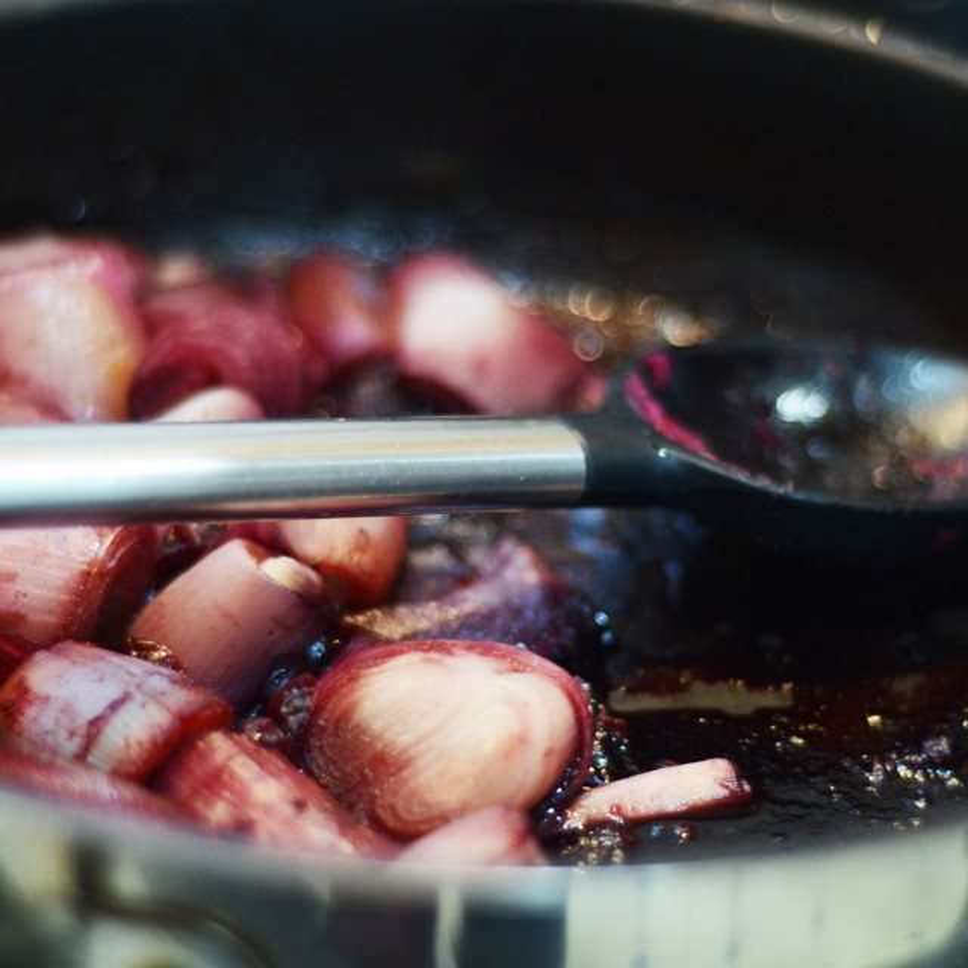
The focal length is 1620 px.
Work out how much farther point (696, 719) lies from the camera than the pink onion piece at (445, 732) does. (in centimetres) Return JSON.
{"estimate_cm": 3.6}
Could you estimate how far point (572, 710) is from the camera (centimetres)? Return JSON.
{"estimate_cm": 23.3}
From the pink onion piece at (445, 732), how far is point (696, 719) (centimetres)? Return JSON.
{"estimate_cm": 5.3}
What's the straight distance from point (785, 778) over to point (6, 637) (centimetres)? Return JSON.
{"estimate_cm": 11.9}
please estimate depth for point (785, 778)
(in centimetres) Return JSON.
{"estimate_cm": 25.0}
